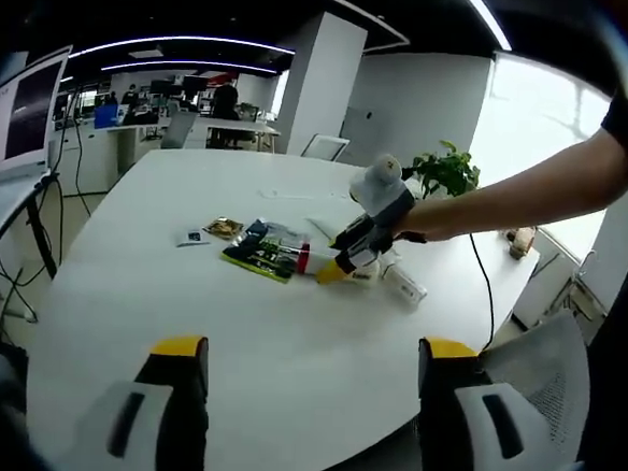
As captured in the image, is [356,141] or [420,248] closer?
[420,248]

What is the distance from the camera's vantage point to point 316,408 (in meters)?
0.18

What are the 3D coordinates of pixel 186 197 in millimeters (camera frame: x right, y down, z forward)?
(-316, -96, 494)

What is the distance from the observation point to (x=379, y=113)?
10.041ft

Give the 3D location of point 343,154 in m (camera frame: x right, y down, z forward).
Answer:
(0.519, -1.430, 3.800)

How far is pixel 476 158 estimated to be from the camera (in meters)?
1.99

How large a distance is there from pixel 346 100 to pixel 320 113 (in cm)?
44.8

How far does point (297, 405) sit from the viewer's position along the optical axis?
17.6 cm

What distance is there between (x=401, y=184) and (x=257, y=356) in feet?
0.87

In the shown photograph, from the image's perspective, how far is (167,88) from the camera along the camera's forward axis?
3.65 m

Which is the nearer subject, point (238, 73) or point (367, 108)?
point (367, 108)

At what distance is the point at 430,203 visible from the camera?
26.9 centimetres

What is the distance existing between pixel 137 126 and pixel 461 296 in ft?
8.87

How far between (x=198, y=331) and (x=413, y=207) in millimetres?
311

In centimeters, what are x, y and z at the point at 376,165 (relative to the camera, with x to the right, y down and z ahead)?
(7.6, -8.5, 25.7)

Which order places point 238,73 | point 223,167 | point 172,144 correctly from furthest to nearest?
point 238,73 > point 172,144 > point 223,167

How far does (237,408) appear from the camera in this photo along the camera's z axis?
15.8 cm

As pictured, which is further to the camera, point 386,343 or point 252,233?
point 252,233

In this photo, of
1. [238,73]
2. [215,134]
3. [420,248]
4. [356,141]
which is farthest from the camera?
[238,73]

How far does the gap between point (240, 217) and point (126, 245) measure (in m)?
0.25

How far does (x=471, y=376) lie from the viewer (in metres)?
0.06

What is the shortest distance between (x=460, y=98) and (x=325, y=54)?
179.0cm

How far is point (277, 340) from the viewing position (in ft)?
0.80
